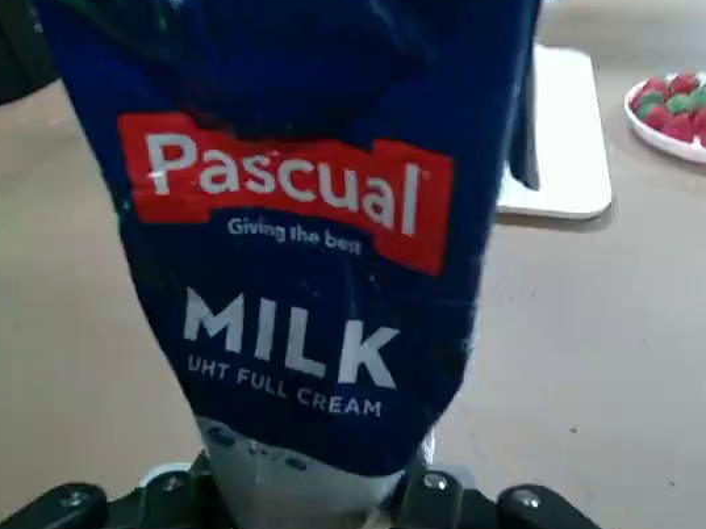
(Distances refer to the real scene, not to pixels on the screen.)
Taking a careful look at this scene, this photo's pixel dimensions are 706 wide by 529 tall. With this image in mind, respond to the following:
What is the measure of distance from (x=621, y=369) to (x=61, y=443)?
381mm

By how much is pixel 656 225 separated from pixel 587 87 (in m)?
0.247

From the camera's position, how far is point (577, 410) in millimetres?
327

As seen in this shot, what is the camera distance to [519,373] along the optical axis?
349mm

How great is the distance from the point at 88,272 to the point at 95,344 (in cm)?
9.3

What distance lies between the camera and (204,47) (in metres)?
0.067

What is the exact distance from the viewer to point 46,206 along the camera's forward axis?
0.549m

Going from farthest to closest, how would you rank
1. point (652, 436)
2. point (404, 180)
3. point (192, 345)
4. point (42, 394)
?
point (42, 394)
point (652, 436)
point (192, 345)
point (404, 180)

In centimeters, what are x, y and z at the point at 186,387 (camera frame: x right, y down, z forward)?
(-3.2, 2.4, 9.8)

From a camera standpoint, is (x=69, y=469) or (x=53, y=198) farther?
(x=53, y=198)

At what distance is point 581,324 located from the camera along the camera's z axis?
0.374 m

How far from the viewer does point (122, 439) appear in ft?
1.110

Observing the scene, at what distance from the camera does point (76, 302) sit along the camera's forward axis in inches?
17.19

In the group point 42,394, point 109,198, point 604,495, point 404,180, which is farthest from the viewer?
point 109,198

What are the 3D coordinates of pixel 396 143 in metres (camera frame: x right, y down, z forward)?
(0.006, -0.017, 0.069)

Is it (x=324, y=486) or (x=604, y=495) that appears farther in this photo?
(x=604, y=495)

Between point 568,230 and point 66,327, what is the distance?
437 millimetres

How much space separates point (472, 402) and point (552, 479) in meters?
0.065

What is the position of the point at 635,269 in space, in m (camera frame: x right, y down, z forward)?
(0.228, 0.004, 0.409)

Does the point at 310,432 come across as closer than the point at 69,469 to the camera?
Yes

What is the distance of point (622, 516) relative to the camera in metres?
0.279

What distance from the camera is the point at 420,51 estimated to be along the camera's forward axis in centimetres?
6.1
